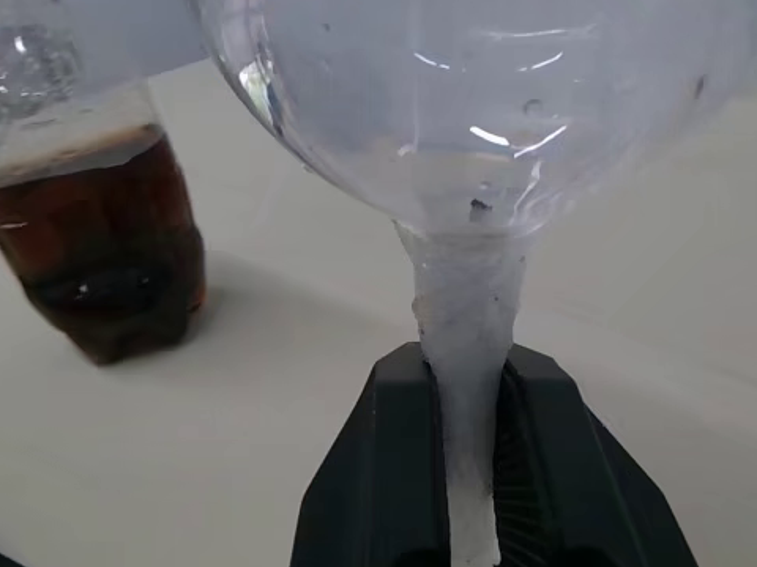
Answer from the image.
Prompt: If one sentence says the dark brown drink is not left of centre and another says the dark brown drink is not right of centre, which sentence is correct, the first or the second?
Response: the second

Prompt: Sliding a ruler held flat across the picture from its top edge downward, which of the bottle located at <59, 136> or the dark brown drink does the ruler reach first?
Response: the bottle

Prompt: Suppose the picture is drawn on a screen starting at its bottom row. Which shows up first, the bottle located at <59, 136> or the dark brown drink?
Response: the dark brown drink

